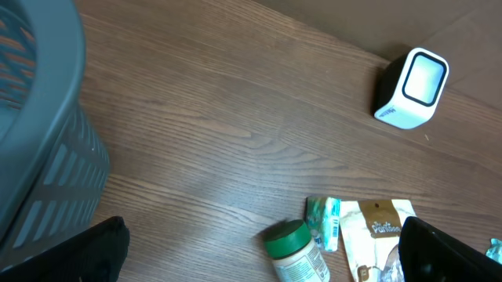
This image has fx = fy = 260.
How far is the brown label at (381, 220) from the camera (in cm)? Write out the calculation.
Physical span ≈ 6.0 cm
Edge pixels: (375, 201), (387, 236)
Span in the image = √((387 − 375)² + (236 − 201)²) = 37 px
Depth = focal length × physical span ÷ span in the image = 260 × 6.0 ÷ 37 = 42.2 cm
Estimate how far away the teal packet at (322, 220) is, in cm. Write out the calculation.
Physical span ≈ 7.3 cm
Edge pixels: (321, 248), (324, 196)
Span in the image = √((324 − 321)² + (248 − 196)²) = 52 px
Depth = focal length × physical span ÷ span in the image = 260 × 7.3 ÷ 52 = 36.5 cm
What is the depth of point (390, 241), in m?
0.419
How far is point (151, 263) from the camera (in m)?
0.343
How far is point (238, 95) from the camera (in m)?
0.433
